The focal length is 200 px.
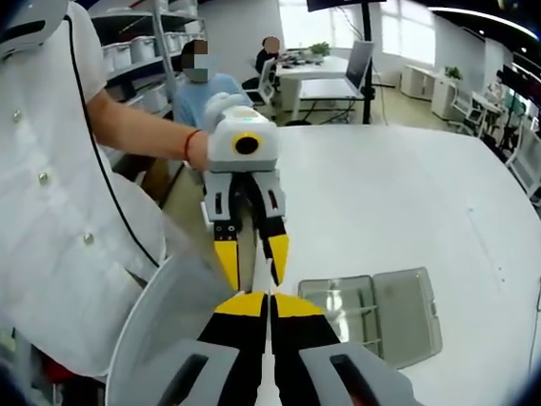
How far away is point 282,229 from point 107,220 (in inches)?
8.02

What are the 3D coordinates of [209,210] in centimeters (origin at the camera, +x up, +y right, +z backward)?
(-0.7, -6.1, -19.5)

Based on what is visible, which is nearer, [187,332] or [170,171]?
[187,332]

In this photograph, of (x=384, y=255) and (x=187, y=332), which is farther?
(x=384, y=255)

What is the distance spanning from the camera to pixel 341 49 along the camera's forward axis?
127.90 inches

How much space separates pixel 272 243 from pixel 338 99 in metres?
0.725

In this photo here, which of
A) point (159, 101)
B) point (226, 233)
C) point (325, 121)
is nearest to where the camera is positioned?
point (226, 233)

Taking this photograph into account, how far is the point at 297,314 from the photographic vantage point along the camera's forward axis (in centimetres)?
8.3

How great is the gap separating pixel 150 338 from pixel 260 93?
231.7 cm

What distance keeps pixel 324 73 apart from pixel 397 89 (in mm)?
3435

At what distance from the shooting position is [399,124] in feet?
7.401

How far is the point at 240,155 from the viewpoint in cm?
19.6

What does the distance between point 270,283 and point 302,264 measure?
6.6cm

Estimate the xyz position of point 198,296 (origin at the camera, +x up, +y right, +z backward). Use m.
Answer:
(-0.129, -0.099, -0.244)

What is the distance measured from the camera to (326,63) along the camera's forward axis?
87.19 inches

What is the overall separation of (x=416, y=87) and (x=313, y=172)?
4646 millimetres

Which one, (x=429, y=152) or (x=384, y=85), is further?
(x=384, y=85)

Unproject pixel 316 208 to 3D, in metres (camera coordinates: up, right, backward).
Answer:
(-0.012, 0.102, -0.438)

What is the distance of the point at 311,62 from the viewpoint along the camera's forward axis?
2.217 meters

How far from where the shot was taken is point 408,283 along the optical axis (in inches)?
10.21

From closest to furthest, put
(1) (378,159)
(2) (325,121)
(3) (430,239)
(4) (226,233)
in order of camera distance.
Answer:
(4) (226,233) → (3) (430,239) → (1) (378,159) → (2) (325,121)

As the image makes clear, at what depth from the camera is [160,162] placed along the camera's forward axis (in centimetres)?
152.4

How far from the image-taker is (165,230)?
1.012 ft
